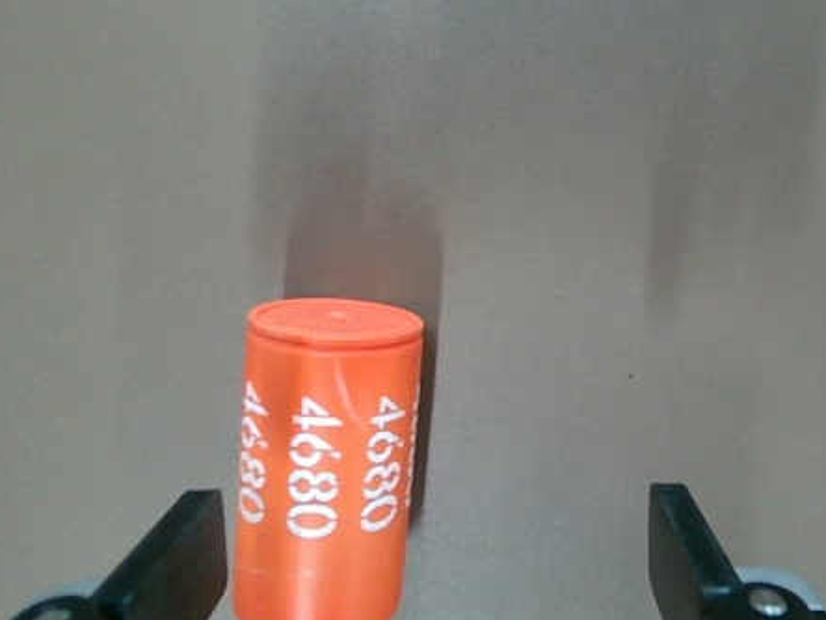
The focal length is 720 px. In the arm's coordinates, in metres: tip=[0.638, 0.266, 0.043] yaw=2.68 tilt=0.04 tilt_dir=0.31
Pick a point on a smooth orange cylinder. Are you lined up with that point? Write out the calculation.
Smooth orange cylinder: pixel (333, 363)
Where the gripper would land: (455, 423)
Gap right in the image ≈ -0.025 m
Gap up in the image ≈ 0.031 m
Image right, in the arm's axes = (cos(yaw), sin(yaw)) = (cos(2.68), sin(2.68)) = (-0.895, 0.445)
Image up, in the arm's axes = (-sin(yaw), cos(yaw)) = (-0.445, -0.895)
Move = gap right × image right + gap up × image up = -0.025 × (-0.895, 0.445) + 0.031 × (-0.445, -0.895) = (0.009, -0.039) m
Target = tip + move = (0.638, 0.266) + (0.009, -0.039) = (0.647, 0.227) m
Length of the move = √(0.009² + (-0.039)²) = 0.040 m
Lined up (within 0.02 m)? 0.040 ≥ 0.02, so no
